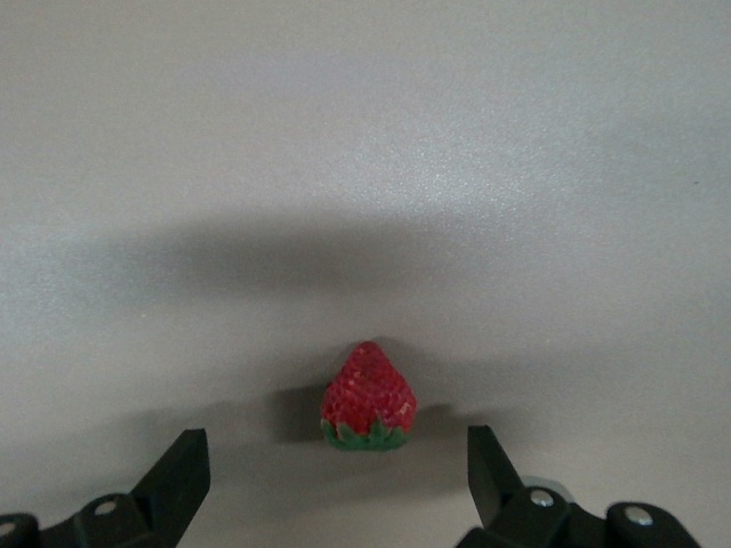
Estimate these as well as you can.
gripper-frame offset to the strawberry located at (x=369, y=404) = Right 0.4 in, up 0.8 in, back 0.8 in
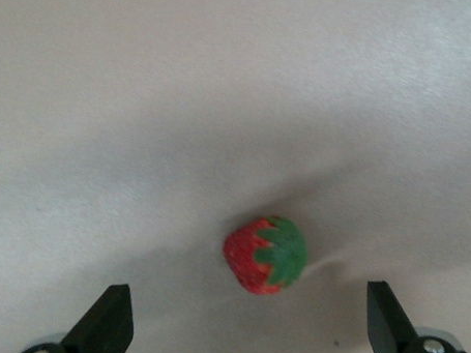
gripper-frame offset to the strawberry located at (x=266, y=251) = Right 0.3 in, up 0.7 in, back 0.1 in
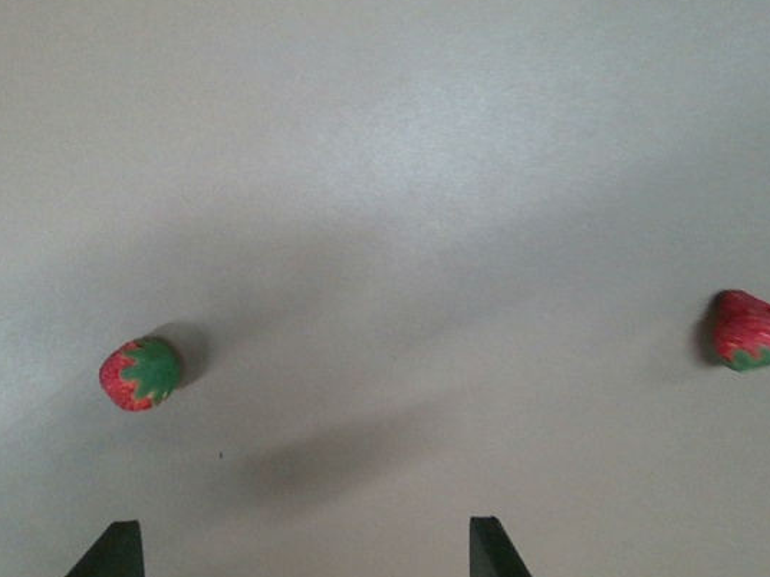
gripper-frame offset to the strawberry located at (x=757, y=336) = Right 7.7 in, up 1.8 in, forward 3.3 in
